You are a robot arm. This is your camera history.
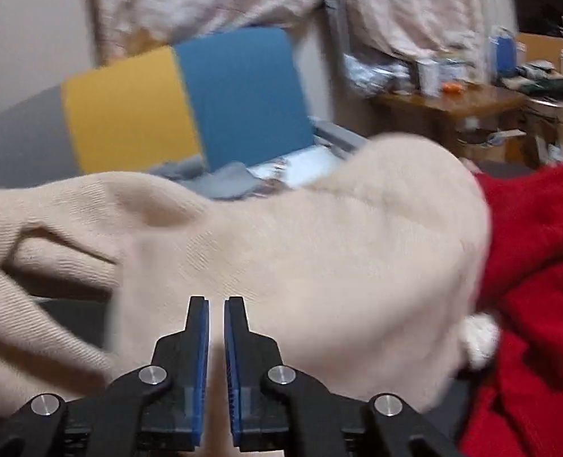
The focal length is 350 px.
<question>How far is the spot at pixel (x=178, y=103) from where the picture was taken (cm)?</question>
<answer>93.9</answer>
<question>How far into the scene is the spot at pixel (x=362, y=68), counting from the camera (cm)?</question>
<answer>121.0</answer>
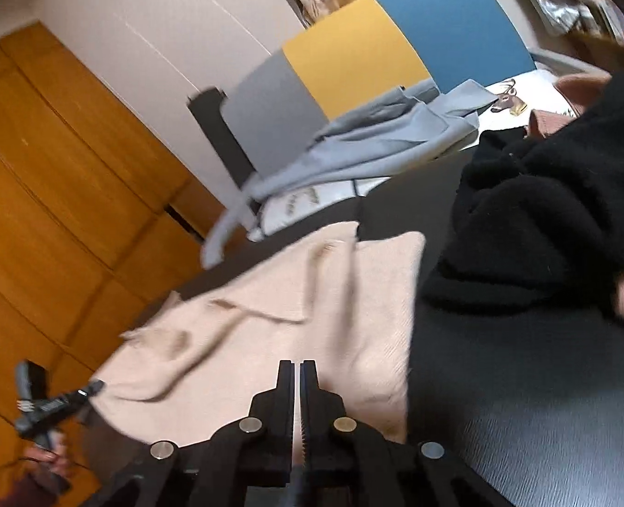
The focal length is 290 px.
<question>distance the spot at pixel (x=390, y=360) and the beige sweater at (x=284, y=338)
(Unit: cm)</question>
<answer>10.3</answer>
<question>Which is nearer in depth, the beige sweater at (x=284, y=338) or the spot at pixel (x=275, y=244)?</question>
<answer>beige sweater at (x=284, y=338)</answer>
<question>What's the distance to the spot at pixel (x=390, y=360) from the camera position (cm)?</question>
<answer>18.8</answer>
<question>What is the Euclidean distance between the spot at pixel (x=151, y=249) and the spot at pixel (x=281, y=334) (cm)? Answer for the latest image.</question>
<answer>117.5</answer>
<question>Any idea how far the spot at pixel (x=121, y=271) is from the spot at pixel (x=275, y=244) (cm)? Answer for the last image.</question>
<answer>93.1</answer>
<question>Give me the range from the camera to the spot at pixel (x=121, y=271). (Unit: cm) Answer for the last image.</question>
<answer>102.5</answer>
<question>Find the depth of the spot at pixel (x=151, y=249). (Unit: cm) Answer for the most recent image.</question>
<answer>117.7</answer>
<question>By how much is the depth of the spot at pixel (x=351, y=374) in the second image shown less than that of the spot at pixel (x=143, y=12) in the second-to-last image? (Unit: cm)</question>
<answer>70.2</answer>
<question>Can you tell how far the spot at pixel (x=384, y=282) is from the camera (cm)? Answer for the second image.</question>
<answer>24.3</answer>
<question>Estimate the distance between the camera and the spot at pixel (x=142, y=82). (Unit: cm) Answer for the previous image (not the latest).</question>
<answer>90.1</answer>
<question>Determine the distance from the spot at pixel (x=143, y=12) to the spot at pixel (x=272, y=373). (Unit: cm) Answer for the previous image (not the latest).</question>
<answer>117.2</answer>
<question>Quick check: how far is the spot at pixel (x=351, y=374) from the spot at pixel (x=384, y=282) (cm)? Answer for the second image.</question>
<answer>8.8</answer>
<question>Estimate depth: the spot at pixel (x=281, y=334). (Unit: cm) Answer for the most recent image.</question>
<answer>25.7</answer>
